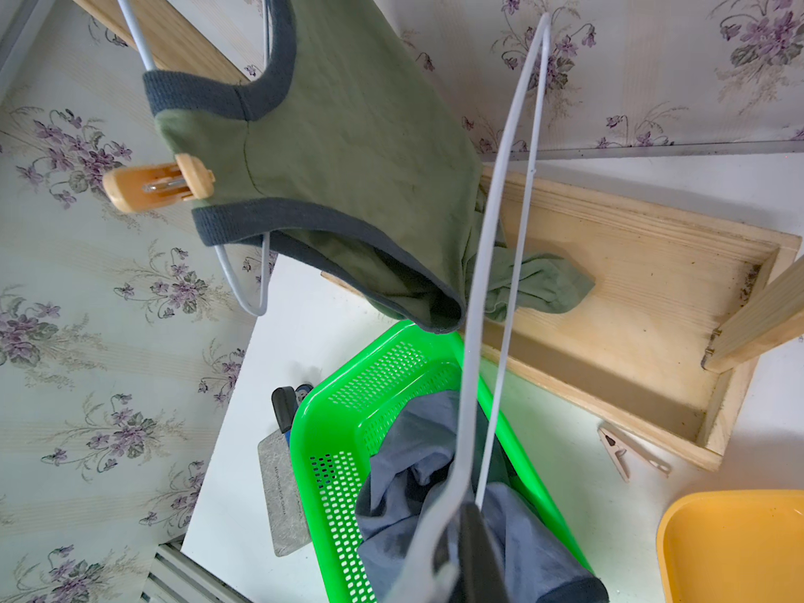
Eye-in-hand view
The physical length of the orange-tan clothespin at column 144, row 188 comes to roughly 0.039 m.
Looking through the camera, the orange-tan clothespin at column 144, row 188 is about 0.131 m away.
